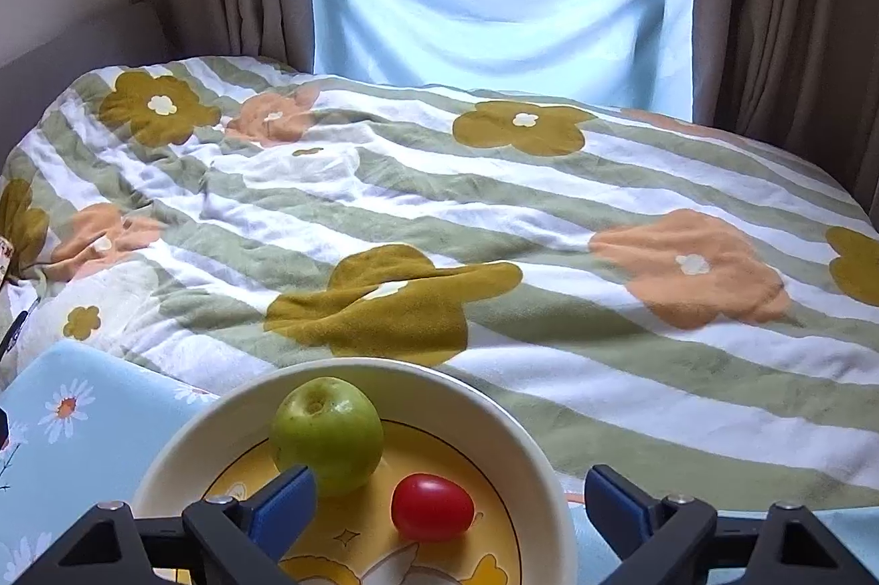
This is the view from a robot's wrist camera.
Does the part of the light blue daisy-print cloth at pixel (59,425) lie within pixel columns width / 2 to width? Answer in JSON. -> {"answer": "no"}
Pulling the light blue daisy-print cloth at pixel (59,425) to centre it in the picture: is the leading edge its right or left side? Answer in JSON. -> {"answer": "right"}
